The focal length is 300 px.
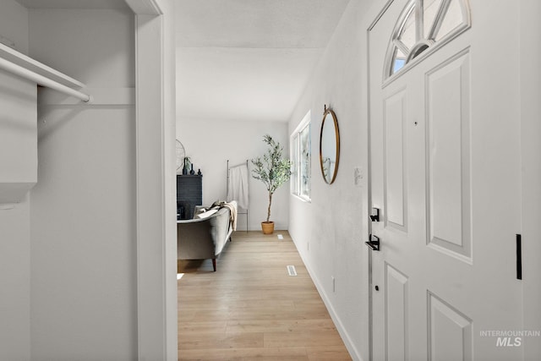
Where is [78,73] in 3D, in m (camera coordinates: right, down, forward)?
(-0.91, -0.51, 1.42)

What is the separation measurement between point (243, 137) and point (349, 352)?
17.4ft

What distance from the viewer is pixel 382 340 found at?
1.50 meters

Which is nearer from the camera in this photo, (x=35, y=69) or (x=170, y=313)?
(x=35, y=69)

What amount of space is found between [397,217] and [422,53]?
2.20 ft

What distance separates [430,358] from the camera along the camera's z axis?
109 centimetres

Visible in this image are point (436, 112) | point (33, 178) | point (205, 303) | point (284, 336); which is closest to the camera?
point (436, 112)

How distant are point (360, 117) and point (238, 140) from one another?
5149 mm

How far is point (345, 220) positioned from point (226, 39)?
1.78m

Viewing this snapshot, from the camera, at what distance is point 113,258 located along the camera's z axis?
4.65 feet

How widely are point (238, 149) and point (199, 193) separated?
1.32m

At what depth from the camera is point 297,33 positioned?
2447mm

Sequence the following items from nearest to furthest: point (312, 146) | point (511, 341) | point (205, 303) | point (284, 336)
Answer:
point (511, 341)
point (284, 336)
point (205, 303)
point (312, 146)

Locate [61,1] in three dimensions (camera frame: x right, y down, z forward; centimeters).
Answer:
(-95, -81, 136)

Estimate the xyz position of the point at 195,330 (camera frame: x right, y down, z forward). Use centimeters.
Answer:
(-58, 116, 231)

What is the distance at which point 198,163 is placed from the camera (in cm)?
669

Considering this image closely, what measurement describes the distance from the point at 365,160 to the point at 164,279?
120cm

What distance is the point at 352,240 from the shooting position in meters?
1.96

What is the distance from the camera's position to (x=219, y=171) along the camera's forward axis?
22.0ft

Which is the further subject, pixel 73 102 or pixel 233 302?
pixel 233 302

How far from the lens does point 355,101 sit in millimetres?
1875

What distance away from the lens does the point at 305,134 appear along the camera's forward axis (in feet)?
16.0

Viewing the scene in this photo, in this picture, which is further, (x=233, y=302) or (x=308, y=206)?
(x=308, y=206)
